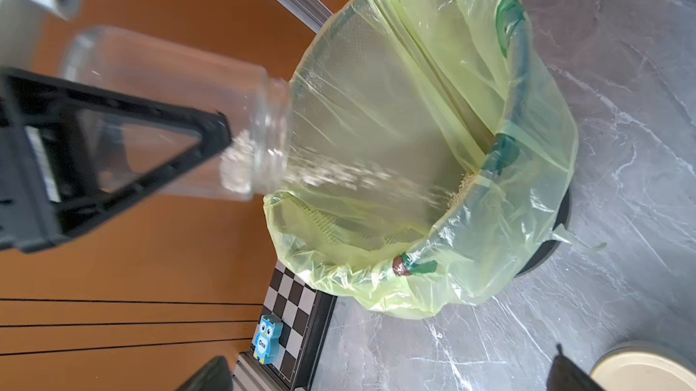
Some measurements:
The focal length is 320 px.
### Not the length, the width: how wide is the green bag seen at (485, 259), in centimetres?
23.7

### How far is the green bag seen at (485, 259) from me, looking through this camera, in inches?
7.1

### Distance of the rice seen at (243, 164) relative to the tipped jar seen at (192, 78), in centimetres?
5.2

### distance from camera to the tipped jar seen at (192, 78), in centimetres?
18.1

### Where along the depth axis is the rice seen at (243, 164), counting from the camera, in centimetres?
19.6

